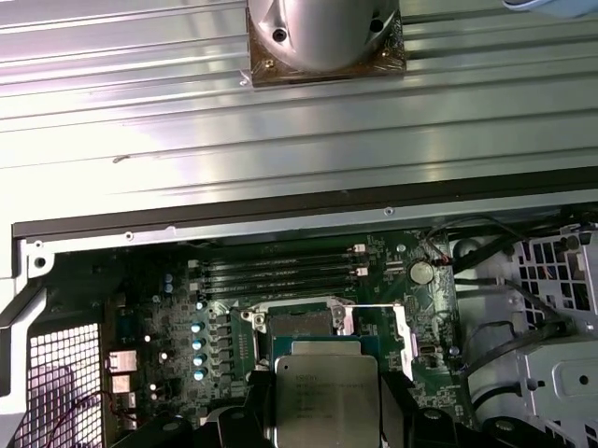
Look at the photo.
Q1. From where this photo was taken, how far away is the point at [582, 398]? Tell me briefly.
A1. 24.0cm.

Q2. What distance is the point at [450, 309] from the camera at? Tell me briefly.
A2. About 33.0cm from the camera.

Q3. How far is the point at [133, 325] from me, looking through this camera? Tell me briefly.
A3. It's roughly 33.4cm from the lens.

Q4. The point at [180, 270] — depth? Tell me briefly.
A4. Maybe 34.1cm.

Q5. What's the distance from my viewpoint to the point at [239, 160]? Tell me briefly.
A5. It's roughly 37.8cm from the lens.

Q6. what is distance of the point at [483, 171] to the camera
Tell me briefly.
A6. Roughly 36.5cm from the viewpoint.

